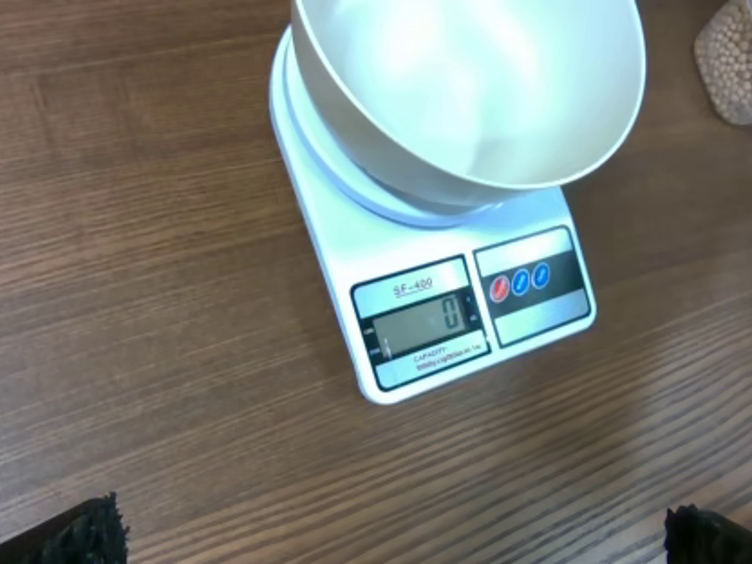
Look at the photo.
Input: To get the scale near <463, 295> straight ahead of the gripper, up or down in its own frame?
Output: Down
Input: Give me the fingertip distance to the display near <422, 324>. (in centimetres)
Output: 20.9 centimeters
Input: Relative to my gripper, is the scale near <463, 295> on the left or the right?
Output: Right
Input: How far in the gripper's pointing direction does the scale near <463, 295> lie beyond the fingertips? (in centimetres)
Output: 21.7 centimeters
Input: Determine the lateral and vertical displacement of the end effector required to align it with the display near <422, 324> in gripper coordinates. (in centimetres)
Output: Right: 0.6 centimeters; down: 5.9 centimeters
